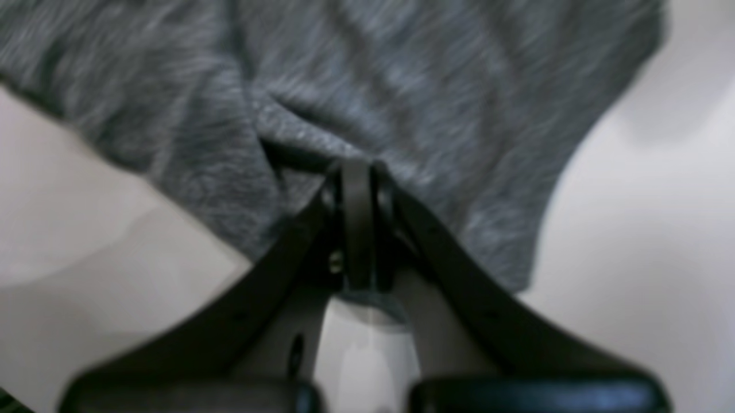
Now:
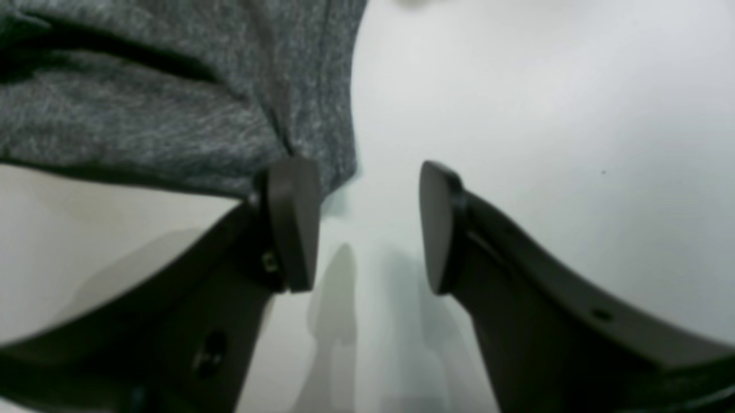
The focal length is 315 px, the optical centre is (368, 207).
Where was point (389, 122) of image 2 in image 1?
[575, 247]
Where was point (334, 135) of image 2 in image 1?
[521, 249]
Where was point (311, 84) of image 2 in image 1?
[516, 194]
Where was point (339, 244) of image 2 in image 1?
hidden
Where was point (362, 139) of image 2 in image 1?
[544, 257]
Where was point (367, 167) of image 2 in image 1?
[541, 286]
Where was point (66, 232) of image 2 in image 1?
hidden
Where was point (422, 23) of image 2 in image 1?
[635, 159]
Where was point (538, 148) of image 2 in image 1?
[713, 310]
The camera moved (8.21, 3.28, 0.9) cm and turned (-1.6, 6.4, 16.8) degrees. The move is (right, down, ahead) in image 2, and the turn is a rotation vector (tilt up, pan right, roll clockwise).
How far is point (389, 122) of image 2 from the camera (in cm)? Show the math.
Same point in image 1: (575, 247)
Lens distortion: small
Without the rotation = (575, 247) rotated by (1.6, -6.4, -16.8) degrees = (529, 183)
Shift in x = 529 - 389 = 140 px
Pixels from centre = 529 - 368 = 161 px
Depth = (focal length · move right - pixels from centre · move ahead) / shift = (315 · 8.21 - 161 · 0.9) / 140 = (2586.15 - 144.9) / 140 = 2441.25 / 140 = 17.4 cm
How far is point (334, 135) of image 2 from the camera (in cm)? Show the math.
Same point in image 1: (521, 249)
Lens distortion: small
Without the rotation = (521, 249) rotated by (1.6, -6.4, -16.8) degrees = (484, 200)
Shift in x = 484 - 334 = 150 px
Pixels from centre = 484 - 368 = 116 px
Depth = (focal length · move right - pixels from centre · move ahead) / shift = (315 · 8.21 - 116 · 0.9) / 150 = (2586.15 - 104.4) / 150 = 2481.75 / 150 = 16.5 cm
